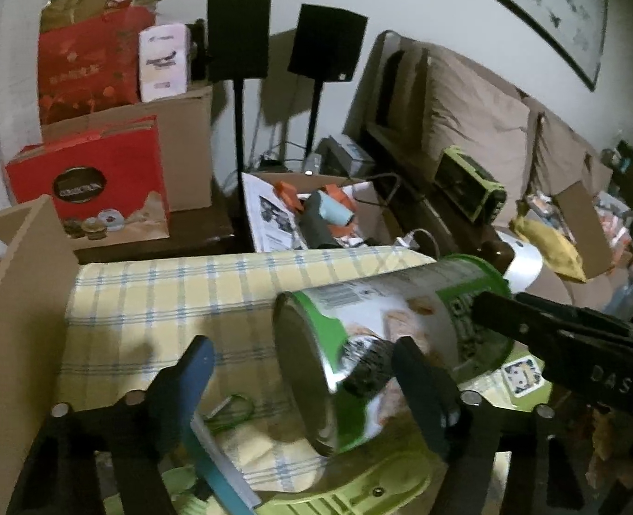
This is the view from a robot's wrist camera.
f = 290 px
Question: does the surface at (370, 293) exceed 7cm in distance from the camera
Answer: Yep

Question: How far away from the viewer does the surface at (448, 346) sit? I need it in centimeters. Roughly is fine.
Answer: The camera sees the surface at (448, 346) at a depth of 13cm.

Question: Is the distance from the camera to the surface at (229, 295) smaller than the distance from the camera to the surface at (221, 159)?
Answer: Yep

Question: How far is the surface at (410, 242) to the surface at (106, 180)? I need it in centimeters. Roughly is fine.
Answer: The vector from the surface at (410, 242) to the surface at (106, 180) has a length of 59cm.

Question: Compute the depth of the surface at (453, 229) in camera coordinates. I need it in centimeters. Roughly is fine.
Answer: The estimated depth of the surface at (453, 229) from the camera is 48cm.

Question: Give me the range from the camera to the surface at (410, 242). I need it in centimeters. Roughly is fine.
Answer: The camera's distance to the surface at (410, 242) comes out to 55cm.

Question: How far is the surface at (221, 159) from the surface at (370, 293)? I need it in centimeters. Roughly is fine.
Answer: The surface at (221, 159) and the surface at (370, 293) are 92cm apart.

